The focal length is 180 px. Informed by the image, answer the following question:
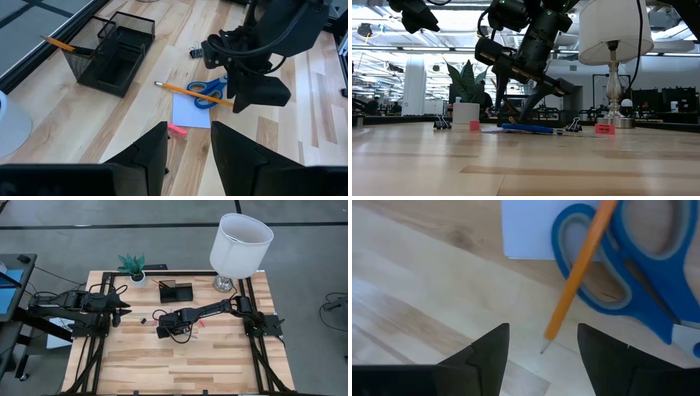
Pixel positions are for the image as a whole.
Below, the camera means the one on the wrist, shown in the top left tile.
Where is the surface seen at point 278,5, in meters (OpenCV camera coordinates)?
(0.112, -0.098, 0.192)

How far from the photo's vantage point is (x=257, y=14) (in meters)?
0.230

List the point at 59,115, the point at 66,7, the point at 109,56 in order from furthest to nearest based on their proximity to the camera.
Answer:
the point at 66,7, the point at 109,56, the point at 59,115

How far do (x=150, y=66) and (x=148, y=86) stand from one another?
0.194 feet

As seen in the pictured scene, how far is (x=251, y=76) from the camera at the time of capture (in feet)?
0.861

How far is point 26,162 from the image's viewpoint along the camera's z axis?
292mm

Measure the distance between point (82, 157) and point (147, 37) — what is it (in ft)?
1.081

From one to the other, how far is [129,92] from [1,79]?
24.0cm

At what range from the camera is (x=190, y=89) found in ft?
1.377

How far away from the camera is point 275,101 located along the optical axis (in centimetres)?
25.1

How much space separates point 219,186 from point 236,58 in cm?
21.7

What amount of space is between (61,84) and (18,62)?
0.095 m

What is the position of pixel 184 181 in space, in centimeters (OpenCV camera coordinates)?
(1.8, 14.3, 31.1)

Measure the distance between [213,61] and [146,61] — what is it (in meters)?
0.210

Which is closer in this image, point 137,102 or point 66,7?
point 137,102

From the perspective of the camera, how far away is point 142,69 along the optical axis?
17.00 inches

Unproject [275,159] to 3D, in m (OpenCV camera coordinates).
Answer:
(0.034, 0.021, 0.061)

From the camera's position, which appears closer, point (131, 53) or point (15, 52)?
point (131, 53)

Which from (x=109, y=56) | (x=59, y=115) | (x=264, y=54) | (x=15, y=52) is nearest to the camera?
(x=264, y=54)

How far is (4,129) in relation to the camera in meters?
0.267

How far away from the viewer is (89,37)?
0.368 metres

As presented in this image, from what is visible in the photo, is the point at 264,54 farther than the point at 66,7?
No

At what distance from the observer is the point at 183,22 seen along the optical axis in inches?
21.86
